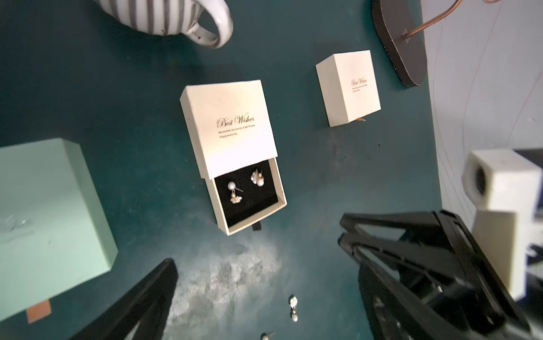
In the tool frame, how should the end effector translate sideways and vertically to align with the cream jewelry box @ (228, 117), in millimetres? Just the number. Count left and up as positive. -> [+39, +45]
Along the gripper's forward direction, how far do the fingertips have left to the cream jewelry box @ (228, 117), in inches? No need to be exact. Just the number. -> 5
